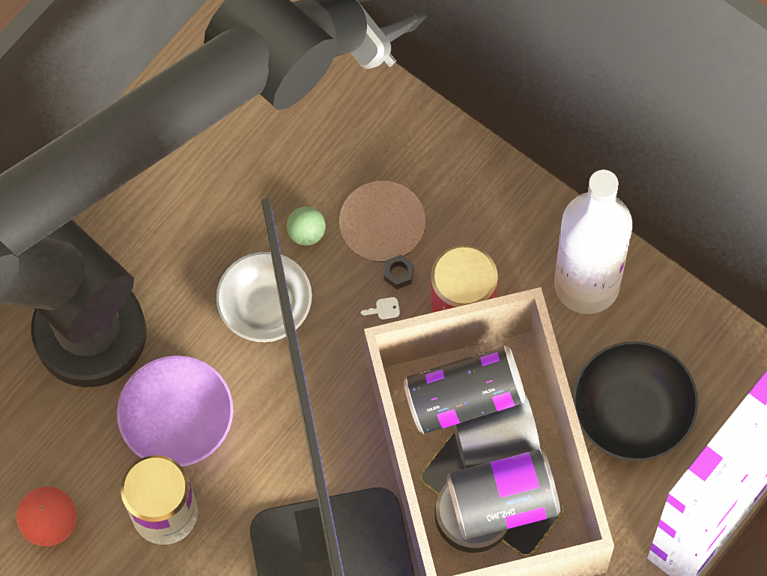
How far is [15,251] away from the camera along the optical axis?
7.804ft

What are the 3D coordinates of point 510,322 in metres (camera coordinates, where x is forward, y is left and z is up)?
(2.753, -0.142, -0.039)

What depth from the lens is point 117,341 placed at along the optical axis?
2775 millimetres

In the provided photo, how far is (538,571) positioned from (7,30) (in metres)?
0.804

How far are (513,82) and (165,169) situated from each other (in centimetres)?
42.6

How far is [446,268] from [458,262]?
1.4cm

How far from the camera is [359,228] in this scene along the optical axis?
112.14 inches

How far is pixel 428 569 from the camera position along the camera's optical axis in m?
2.591

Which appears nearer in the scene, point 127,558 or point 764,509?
point 127,558

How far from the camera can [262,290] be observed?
2.825 metres

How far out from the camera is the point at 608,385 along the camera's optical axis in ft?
9.108

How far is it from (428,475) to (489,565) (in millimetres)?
121

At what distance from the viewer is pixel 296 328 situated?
2.779 metres

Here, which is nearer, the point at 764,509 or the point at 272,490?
the point at 272,490

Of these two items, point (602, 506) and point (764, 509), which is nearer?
point (602, 506)

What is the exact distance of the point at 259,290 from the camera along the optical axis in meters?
2.825

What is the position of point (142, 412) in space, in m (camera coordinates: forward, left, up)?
(2.776, 0.272, -0.141)

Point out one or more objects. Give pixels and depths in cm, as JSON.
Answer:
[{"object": "nut", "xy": [395, 263], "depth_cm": 282.5}, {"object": "ball", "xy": [305, 226], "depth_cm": 280.8}]
